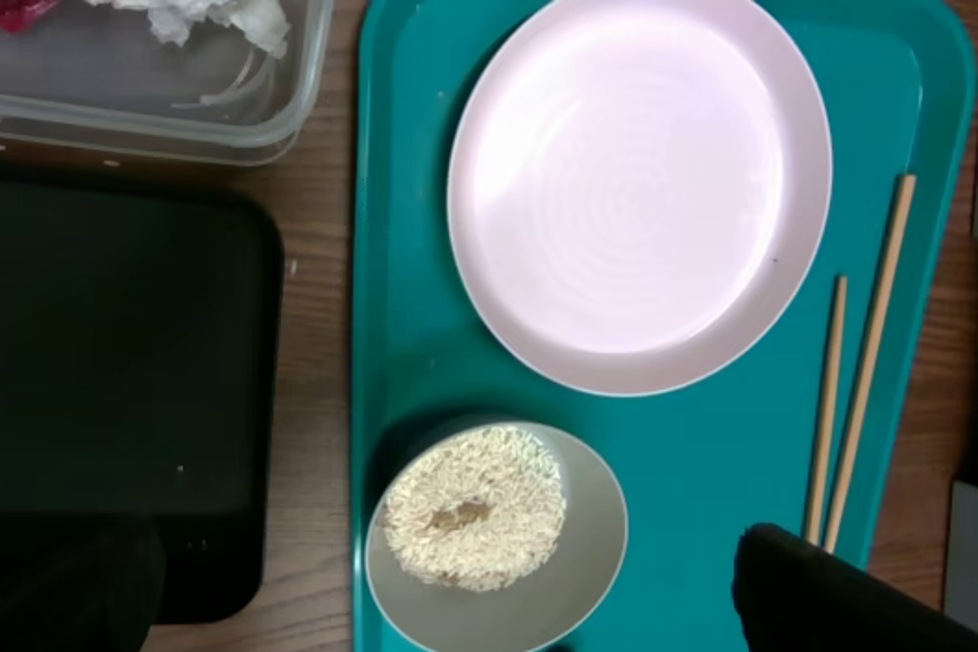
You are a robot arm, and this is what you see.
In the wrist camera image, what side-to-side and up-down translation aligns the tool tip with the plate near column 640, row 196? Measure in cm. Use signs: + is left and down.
[-9.0, -0.6]
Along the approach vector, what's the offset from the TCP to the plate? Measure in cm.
21.4
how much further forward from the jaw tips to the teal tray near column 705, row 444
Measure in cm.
20.0
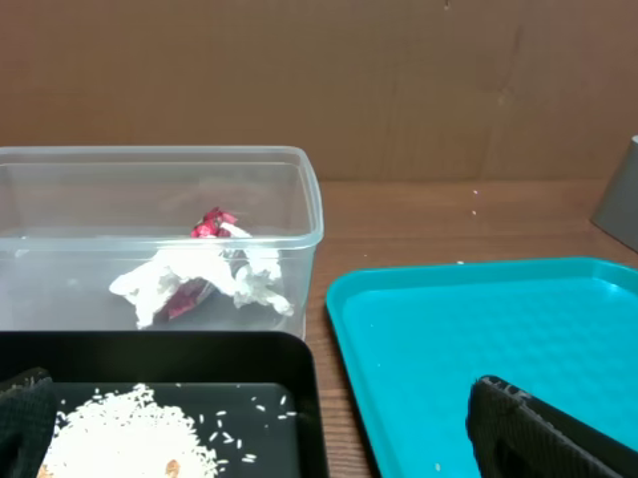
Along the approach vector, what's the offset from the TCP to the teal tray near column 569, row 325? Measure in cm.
21.8
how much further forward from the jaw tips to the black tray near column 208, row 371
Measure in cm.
15.7
